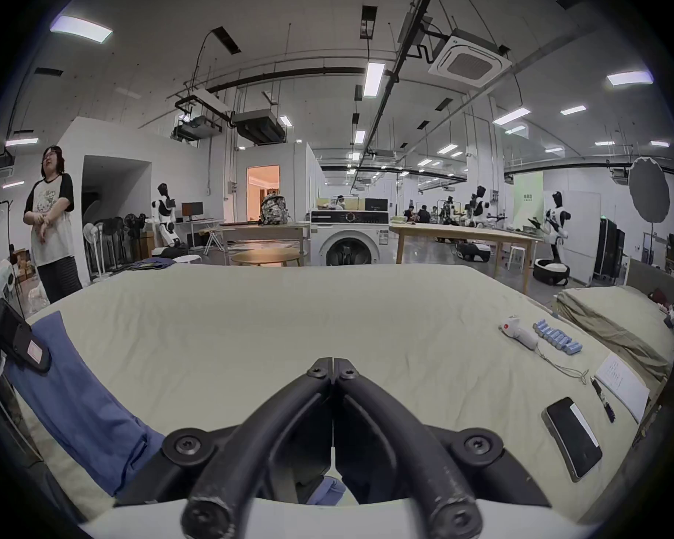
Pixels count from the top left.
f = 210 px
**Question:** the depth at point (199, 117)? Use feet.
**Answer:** 11.7 ft

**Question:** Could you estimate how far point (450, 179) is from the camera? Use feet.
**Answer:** 22.8 ft

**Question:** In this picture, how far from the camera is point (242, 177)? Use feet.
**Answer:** 19.1 ft

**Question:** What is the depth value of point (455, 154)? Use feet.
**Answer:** 22.1 ft

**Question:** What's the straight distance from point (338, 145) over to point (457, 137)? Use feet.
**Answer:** 16.0 ft

